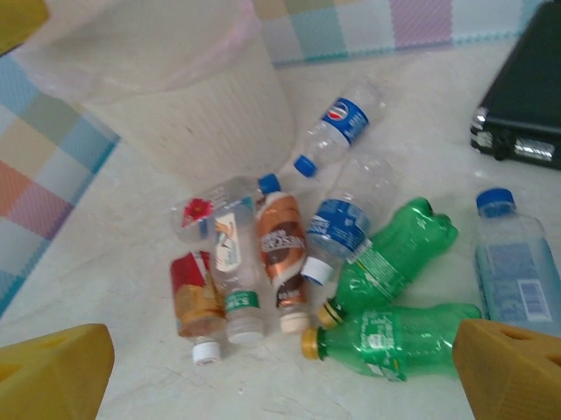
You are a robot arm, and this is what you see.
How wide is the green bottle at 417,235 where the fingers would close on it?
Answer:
Roughly 5.7cm
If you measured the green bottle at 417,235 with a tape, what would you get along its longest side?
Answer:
Roughly 15.8cm
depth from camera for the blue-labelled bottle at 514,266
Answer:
Roughly 28.3cm
